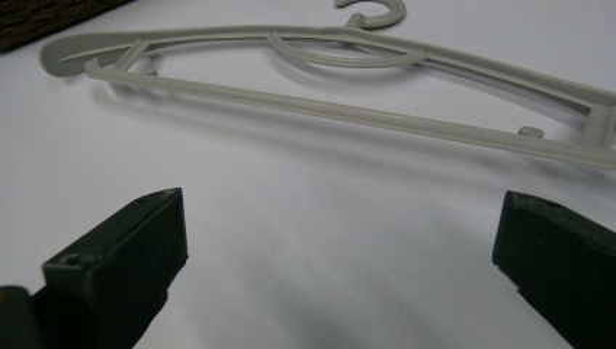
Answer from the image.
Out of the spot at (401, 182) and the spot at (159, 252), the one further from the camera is the spot at (401, 182).
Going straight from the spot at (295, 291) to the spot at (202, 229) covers 5.8 centimetres.
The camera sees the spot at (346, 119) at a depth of 19.4 centimetres.
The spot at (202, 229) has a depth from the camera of 16.0 centimetres.
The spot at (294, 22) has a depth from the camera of 27.6 centimetres.
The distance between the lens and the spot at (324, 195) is 16.5 centimetres.
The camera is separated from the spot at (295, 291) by 13.7 centimetres.
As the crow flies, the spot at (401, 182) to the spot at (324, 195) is 4.1 centimetres.
